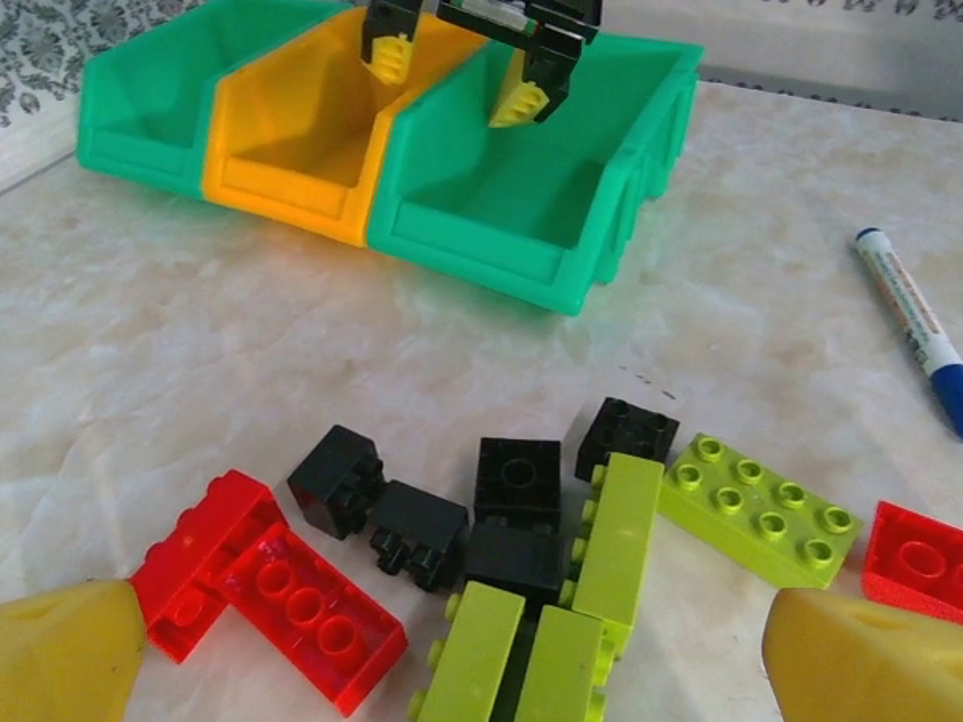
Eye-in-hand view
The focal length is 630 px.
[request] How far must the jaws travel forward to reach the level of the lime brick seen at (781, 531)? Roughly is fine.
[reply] About 10 centimetres.
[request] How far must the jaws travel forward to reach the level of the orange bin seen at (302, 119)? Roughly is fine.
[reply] About 38 centimetres.
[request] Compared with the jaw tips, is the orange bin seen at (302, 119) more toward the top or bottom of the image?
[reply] The orange bin seen at (302, 119) is closer to the top edge than the jaw tips.
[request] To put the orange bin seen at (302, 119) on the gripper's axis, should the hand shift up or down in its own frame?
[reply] Move the gripper up.
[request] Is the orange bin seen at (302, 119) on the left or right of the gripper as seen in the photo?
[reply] I'd say left.
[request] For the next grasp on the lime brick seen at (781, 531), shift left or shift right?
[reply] Looks like right.
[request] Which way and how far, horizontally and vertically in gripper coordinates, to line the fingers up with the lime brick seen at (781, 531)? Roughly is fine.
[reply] The gripper should go 11 centimetres to the right and 7 centimetres down.
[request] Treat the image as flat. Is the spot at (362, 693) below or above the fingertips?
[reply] In the image, the spot at (362, 693) is below the fingertips.
